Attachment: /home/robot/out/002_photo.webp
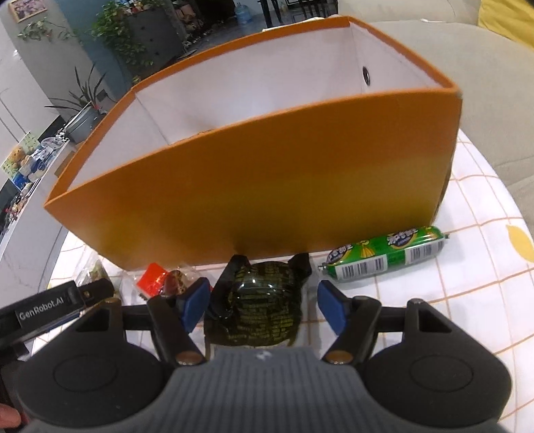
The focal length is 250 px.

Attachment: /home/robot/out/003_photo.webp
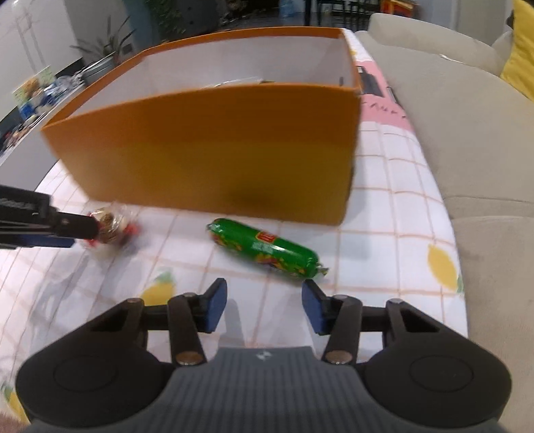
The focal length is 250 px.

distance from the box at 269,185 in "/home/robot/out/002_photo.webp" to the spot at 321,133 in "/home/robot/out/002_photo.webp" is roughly 4.0 centimetres
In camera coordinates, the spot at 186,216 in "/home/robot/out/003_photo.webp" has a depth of 22.6 centimetres.
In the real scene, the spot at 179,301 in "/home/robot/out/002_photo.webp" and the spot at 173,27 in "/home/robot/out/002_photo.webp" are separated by 422.7 centimetres, point to point.
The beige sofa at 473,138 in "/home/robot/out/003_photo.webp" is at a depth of 27.9 centimetres.
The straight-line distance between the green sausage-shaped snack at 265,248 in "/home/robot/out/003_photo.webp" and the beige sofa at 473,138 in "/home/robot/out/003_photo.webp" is 36.3 centimetres.
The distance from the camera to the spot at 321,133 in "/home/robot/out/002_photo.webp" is 10.6 centimetres.
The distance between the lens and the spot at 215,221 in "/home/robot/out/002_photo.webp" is 15.8 centimetres.
